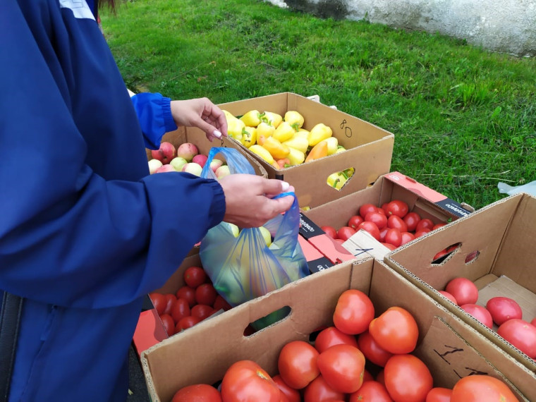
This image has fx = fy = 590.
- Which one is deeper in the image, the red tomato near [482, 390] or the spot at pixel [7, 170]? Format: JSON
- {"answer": "red tomato near [482, 390]"}
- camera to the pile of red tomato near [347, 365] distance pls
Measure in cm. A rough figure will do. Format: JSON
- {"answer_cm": 79}
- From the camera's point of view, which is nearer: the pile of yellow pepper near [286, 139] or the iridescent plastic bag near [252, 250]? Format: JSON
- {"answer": "iridescent plastic bag"}
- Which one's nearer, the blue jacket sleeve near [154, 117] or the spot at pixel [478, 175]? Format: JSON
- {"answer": "blue jacket sleeve near [154, 117]"}
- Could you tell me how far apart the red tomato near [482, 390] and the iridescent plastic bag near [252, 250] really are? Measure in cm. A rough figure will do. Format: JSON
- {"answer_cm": 37}
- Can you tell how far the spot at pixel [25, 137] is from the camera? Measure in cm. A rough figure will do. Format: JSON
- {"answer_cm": 56}
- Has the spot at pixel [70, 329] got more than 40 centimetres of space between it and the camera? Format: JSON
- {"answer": true}
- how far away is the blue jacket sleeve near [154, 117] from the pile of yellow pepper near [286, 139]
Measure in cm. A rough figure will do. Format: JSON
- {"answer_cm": 54}
